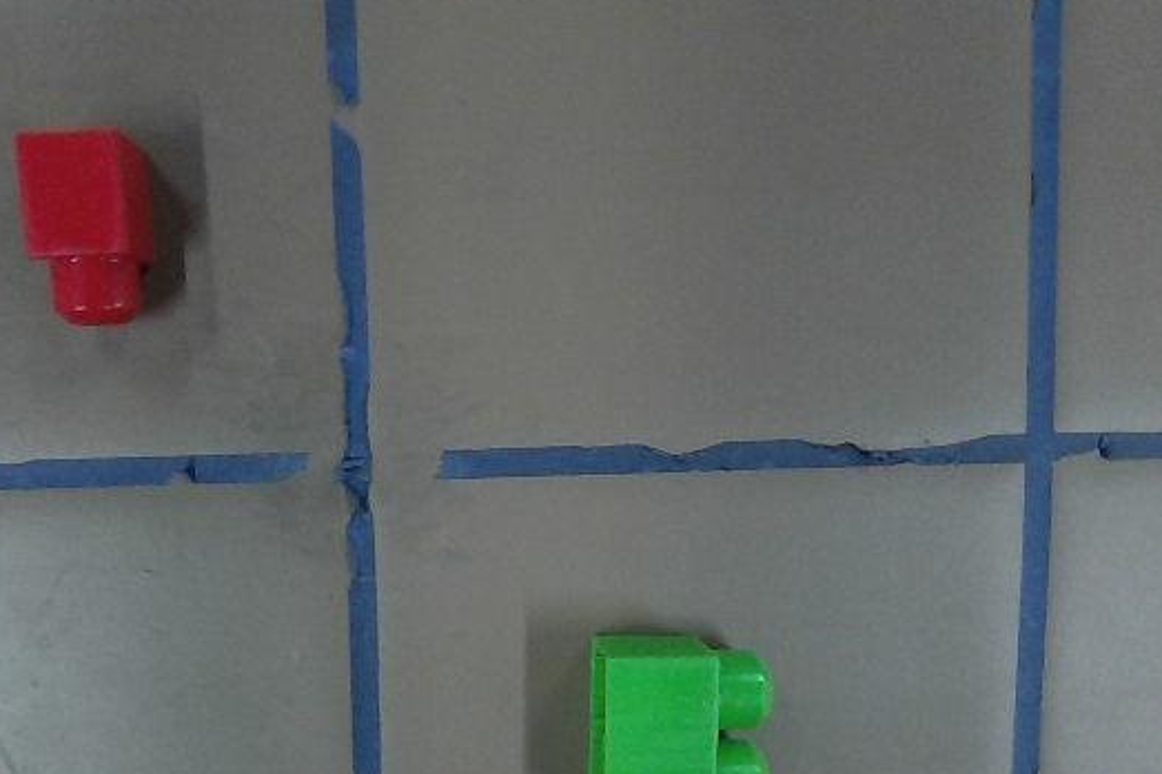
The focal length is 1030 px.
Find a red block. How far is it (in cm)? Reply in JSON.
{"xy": [85, 189], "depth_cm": 31.1}
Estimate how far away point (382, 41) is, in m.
0.34
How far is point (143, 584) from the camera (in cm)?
35.8
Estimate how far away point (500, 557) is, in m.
0.36
